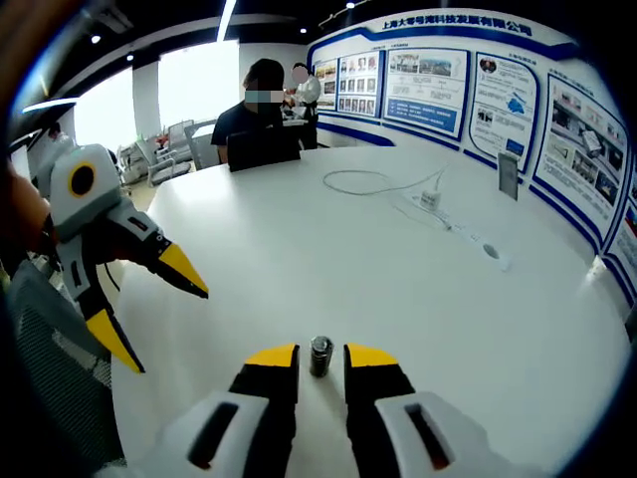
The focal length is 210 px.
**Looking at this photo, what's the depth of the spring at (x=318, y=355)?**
13cm

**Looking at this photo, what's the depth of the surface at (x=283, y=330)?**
19cm

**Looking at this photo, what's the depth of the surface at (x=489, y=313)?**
20cm

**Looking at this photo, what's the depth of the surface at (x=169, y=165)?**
183cm

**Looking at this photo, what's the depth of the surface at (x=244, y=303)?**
21cm

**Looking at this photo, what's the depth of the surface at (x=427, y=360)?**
16cm

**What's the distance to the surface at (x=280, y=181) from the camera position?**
48cm

